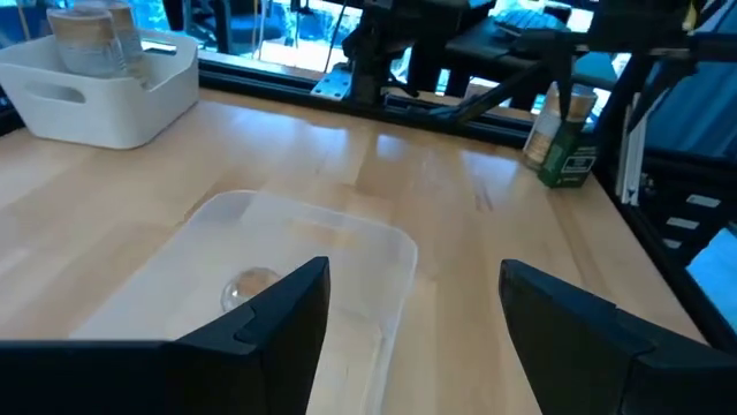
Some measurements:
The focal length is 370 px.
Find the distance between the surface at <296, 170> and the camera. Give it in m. I'd estimate 0.429 m.
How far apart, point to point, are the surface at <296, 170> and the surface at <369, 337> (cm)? It's about 22.8 cm.
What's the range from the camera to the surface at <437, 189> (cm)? Depth: 44.0 cm.
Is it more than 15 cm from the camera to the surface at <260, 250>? yes
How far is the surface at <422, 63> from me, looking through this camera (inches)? Its depth is about 34.3 in.
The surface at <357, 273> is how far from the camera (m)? Estimated at 0.316 m.
